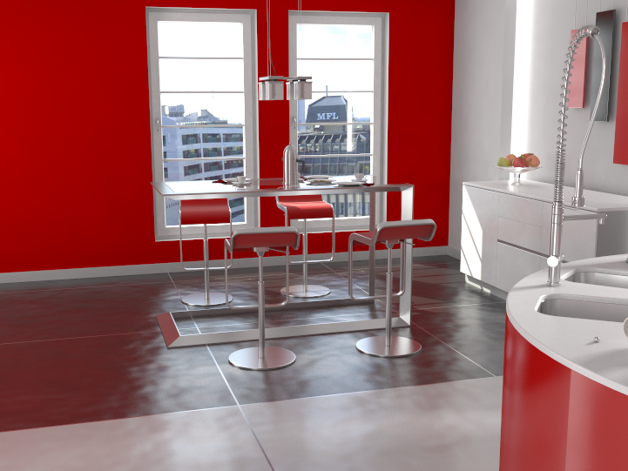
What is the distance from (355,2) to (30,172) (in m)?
3.37

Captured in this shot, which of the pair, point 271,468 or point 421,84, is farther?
point 421,84

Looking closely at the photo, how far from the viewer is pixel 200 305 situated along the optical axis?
236 inches

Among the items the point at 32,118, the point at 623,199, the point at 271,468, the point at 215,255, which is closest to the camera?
the point at 271,468

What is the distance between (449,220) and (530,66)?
6.01ft

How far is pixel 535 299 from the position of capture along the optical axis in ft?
8.75

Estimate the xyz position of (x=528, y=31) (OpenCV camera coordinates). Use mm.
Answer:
(1868, -1777, 6805)

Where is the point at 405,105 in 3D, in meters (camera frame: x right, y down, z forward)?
(0.90, -1.28, 7.64)

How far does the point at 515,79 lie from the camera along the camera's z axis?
7040 mm

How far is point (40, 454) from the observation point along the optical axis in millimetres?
3452

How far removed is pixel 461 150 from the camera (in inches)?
301

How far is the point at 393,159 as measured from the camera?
7.70 metres

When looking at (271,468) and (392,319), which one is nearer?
(271,468)

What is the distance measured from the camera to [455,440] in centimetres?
360

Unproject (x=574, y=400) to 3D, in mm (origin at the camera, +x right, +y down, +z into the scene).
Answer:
(680, 430, 2028)

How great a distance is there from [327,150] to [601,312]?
510 cm

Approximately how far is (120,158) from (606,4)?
4197mm

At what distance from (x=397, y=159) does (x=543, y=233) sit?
2.45 metres

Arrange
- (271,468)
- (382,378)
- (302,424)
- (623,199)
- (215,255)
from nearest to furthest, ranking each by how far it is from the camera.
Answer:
1. (271,468)
2. (302,424)
3. (382,378)
4. (623,199)
5. (215,255)

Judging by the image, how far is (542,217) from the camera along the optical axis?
5536 millimetres

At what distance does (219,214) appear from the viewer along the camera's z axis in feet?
19.5

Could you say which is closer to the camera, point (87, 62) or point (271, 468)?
point (271, 468)

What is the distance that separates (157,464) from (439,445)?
4.19 ft
